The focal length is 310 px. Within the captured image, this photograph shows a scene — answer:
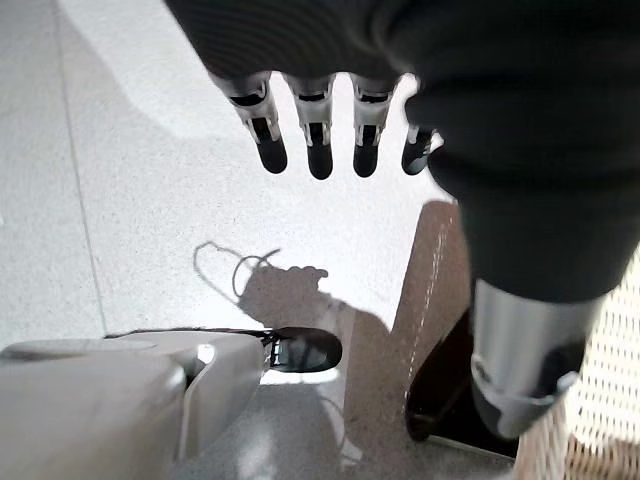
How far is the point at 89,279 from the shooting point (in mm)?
479

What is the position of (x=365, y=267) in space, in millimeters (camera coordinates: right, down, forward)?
(67, 17, 549)

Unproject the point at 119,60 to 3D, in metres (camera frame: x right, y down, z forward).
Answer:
(-0.368, -0.349, 0.555)

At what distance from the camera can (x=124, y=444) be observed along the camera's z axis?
129 millimetres

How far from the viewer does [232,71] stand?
9.0cm

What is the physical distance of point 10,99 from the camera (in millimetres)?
510

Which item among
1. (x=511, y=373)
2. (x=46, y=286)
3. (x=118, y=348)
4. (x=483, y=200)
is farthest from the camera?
(x=46, y=286)

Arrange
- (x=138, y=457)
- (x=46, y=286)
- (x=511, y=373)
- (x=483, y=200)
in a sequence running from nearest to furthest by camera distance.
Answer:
(x=483, y=200) → (x=511, y=373) → (x=138, y=457) → (x=46, y=286)

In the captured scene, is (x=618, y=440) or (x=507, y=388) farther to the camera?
(x=618, y=440)

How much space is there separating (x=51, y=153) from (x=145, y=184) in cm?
15.3

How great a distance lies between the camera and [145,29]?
577 millimetres

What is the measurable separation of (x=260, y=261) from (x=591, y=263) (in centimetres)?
49.4

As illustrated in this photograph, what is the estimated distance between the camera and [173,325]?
1.595 feet

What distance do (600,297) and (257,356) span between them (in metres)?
0.295

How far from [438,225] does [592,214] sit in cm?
56.1

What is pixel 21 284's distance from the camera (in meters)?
0.463

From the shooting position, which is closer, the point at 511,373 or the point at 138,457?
the point at 511,373

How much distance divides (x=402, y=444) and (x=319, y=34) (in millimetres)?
559

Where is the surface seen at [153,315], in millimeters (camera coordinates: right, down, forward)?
(-267, 89, 483)

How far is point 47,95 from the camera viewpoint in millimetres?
522

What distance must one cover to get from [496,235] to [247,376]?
0.262 meters

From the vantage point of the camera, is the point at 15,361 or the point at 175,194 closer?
the point at 15,361

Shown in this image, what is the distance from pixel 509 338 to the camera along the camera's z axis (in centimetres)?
7.6
